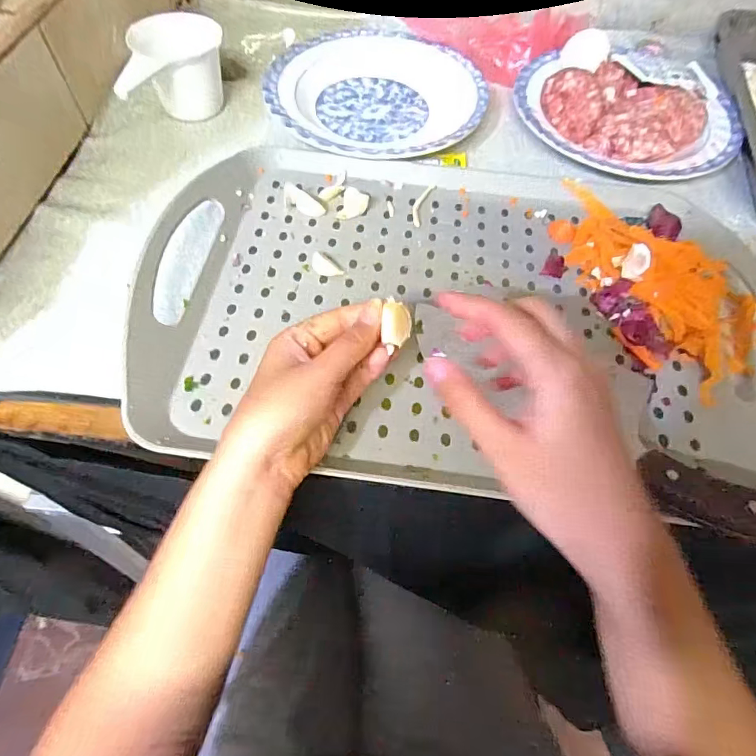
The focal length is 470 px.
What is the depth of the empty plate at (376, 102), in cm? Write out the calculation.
Edge pixels: (264, 76), (487, 110)
Actual span ≈ 22.8 cm
Span in the image = √((487 − 264)² + (110 − 76)²) = 226 px
Depth = focal length × actual span / span in the image = 470 × 22.8 / 226 = 47.4 cm
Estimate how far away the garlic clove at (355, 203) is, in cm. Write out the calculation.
Edge pixels: (354, 187), (343, 220)
Actual span ≈ 3.0 cm
Span in the image = √((354 − 343)² + (220 − 187)²) = 35 px
Depth = focal length × actual span / span in the image = 470 × 3.0 / 35 = 40.3 cm
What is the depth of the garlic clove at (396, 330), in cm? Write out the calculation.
Edge pixels: (393, 298), (391, 355)
Actual span ≈ 3.3 cm
Span in the image = √((393 − 391)² + (355 − 298)²) = 57 px
Depth = focal length × actual span / span in the image = 470 × 3.3 / 57 = 27.2 cm
